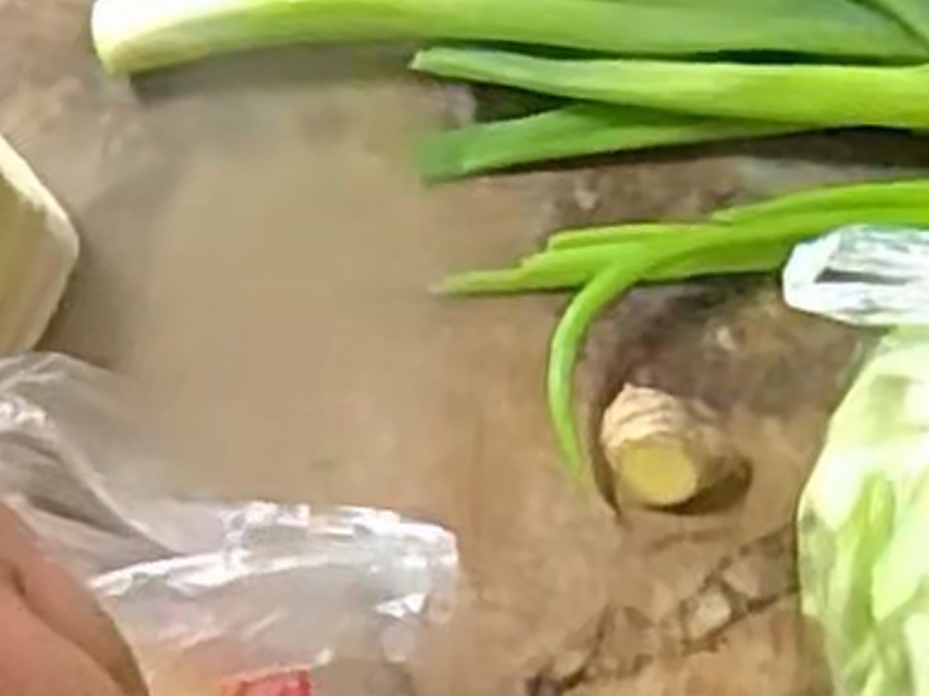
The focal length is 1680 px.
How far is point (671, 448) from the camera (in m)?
0.37
